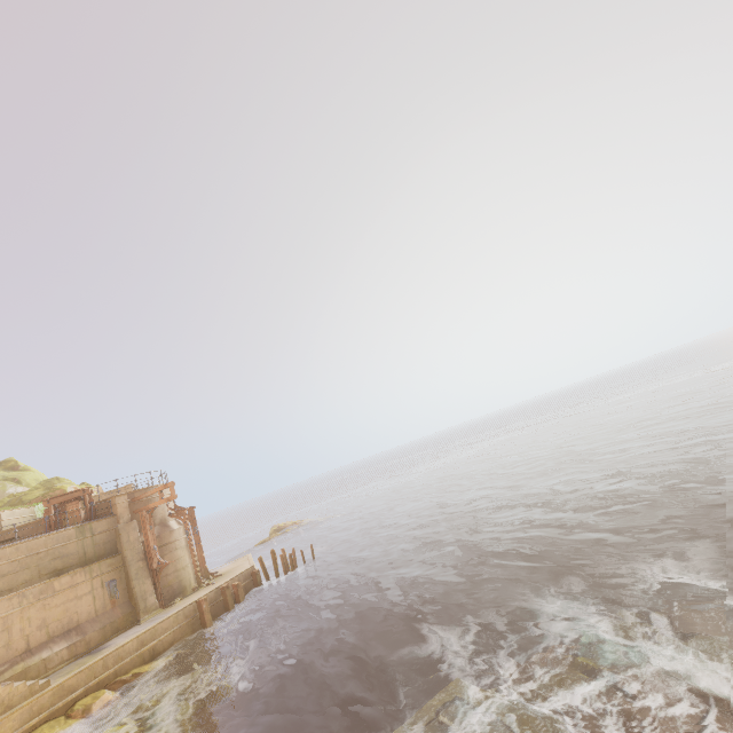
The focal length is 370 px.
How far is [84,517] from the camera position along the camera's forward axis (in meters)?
20.9

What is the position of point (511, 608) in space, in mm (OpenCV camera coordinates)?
(5155, 8618, 13039)

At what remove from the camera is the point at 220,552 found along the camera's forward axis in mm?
60156

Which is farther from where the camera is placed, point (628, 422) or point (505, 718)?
point (628, 422)

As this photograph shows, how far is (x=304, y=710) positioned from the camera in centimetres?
1149

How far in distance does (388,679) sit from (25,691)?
13.9 metres

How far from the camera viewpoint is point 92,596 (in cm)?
1883

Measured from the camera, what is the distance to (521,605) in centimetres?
1302

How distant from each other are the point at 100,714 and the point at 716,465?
31.1 m

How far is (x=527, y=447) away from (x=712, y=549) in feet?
145

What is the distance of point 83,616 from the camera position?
18.2m

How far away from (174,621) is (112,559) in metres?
4.94

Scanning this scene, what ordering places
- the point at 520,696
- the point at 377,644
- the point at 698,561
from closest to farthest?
the point at 520,696 → the point at 698,561 → the point at 377,644

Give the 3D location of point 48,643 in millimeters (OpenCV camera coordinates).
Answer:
(-14485, 12606, 16703)

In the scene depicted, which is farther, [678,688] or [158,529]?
[158,529]

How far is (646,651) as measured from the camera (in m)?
8.37

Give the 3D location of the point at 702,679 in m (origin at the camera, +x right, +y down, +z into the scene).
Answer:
(6.53, 6.09, 7.12)

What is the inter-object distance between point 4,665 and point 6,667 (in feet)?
0.34

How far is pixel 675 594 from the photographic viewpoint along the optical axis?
10695 mm

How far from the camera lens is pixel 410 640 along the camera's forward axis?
43.7 feet

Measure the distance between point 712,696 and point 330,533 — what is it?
1518 inches

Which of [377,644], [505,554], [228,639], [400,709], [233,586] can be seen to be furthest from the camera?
[233,586]
